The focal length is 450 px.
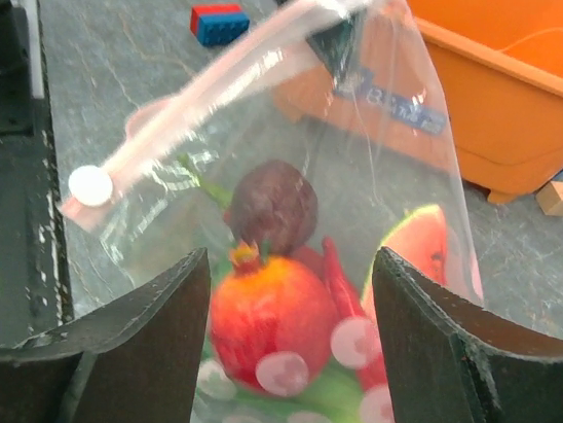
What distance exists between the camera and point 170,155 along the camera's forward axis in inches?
7.86

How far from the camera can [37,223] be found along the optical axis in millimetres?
353

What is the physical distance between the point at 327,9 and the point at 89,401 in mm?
183

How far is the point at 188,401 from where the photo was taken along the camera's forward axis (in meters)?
0.12

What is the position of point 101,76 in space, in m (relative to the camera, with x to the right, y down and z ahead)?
(-0.191, -0.143, 0.475)

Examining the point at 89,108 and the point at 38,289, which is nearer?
the point at 38,289

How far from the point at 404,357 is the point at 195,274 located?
0.197 feet

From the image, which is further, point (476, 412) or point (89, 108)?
point (89, 108)

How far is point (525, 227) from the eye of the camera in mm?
493

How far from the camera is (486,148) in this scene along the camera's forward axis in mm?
439

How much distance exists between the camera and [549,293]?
1.449 ft

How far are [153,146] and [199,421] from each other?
7.14 inches

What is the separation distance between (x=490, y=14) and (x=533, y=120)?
260mm

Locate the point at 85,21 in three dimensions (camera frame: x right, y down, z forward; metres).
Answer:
(-0.231, -0.225, 0.526)

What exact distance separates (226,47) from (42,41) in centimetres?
20.8

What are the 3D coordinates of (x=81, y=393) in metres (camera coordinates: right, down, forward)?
(-0.027, 0.024, 0.061)

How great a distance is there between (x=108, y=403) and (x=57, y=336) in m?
0.02

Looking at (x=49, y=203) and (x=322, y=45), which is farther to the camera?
(x=49, y=203)

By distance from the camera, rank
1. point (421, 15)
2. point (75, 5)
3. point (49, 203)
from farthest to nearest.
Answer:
point (421, 15), point (75, 5), point (49, 203)

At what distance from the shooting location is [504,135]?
42.0 cm

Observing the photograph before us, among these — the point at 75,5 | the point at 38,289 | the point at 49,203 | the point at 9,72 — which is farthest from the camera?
the point at 75,5

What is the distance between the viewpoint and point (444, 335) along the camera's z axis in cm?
7.8

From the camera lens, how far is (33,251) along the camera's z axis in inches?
13.36
